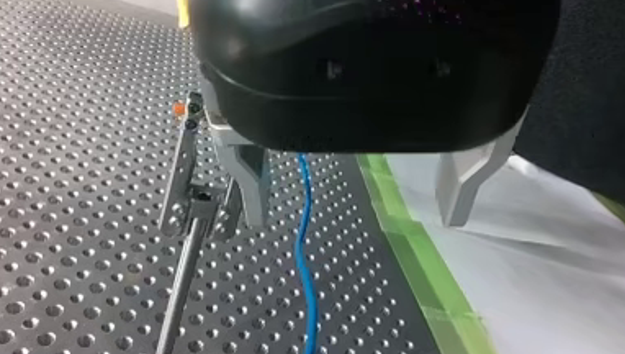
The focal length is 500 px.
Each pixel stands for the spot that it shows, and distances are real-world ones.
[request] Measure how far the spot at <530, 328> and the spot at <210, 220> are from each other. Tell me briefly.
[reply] Roughly 318 mm.
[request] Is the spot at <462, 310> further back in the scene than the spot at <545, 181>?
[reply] Nope
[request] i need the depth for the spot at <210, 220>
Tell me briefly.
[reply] Approximately 214 mm.
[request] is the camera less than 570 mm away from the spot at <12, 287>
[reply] Yep
